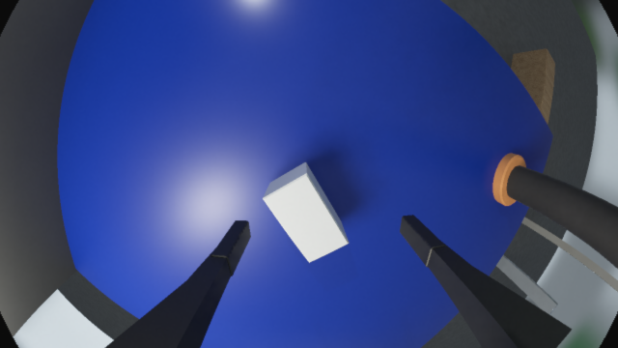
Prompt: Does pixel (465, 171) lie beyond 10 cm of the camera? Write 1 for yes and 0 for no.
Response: 1

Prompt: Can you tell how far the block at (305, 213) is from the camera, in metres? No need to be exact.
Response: 0.19

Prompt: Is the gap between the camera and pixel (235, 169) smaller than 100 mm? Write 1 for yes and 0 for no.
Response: 0

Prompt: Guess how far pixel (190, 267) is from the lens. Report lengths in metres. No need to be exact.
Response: 0.27

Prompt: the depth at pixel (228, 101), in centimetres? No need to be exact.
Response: 21

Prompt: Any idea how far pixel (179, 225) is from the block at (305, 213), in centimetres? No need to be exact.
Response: 19

